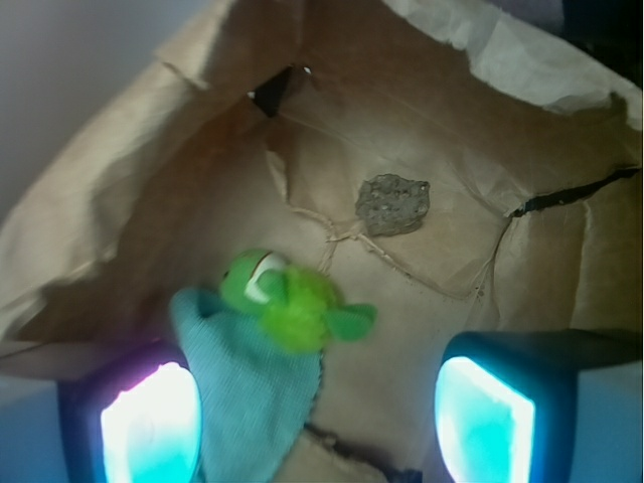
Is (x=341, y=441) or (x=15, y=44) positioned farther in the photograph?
(x=15, y=44)

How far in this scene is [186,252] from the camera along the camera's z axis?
0.198 metres

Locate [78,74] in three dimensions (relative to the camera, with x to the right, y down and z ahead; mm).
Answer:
(-174, -131, 239)

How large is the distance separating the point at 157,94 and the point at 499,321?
0.199m

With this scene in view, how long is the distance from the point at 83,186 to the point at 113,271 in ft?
0.282

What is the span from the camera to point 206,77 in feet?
0.284

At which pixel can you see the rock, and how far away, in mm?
[391, 205], 180 mm

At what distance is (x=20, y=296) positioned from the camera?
3.53 inches

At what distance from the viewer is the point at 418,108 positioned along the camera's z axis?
0.593ft

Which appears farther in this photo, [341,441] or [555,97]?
[341,441]

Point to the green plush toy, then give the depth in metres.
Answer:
[288,303], 0.159 metres

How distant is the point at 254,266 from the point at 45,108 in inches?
8.74

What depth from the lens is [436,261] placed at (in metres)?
0.195

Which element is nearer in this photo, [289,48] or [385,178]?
[289,48]

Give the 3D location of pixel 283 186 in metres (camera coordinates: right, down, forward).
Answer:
(-0.013, -0.033, 0.187)

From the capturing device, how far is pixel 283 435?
0.171 meters

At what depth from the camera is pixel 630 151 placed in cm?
10.6

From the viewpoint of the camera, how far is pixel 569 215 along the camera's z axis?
0.149 metres

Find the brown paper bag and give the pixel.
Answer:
(122, 211)

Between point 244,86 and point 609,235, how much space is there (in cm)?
16.2
